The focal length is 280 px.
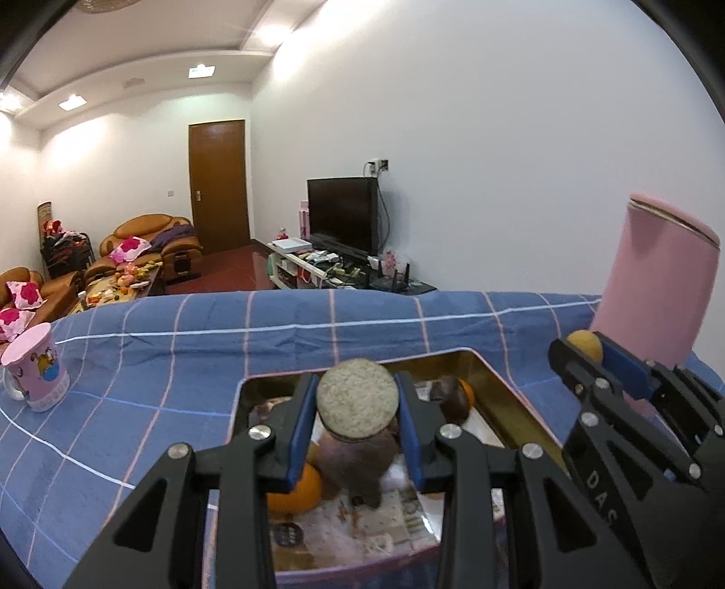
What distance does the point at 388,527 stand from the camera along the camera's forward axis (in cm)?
13.2

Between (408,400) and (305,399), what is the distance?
0.038 m

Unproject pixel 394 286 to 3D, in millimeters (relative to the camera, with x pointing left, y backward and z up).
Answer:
(-185, -1253, 106)

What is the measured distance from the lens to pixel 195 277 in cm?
284.8

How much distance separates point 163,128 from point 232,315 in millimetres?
4364

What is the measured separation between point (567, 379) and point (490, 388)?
0.111 metres

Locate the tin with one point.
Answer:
(512, 390)

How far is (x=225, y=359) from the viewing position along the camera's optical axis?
0.254 meters

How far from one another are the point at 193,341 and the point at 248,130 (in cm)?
445.6

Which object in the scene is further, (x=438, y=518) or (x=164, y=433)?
(x=164, y=433)

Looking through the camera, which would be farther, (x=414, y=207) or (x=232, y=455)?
(x=414, y=207)

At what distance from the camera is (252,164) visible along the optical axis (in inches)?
142.09

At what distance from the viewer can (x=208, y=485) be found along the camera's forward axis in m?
0.062

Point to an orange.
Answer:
[297,492]

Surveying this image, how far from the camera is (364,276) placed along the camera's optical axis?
4.639ft

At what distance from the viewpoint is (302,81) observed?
6.302 feet

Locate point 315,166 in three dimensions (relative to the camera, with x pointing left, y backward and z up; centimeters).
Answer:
(32.9, -210.7, 121.0)

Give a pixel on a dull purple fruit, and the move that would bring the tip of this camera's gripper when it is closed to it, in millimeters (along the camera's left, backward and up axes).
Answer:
(358,458), offset (-3, -12, -50)

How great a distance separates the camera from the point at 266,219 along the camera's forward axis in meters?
3.477

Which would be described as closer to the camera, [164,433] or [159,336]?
[164,433]
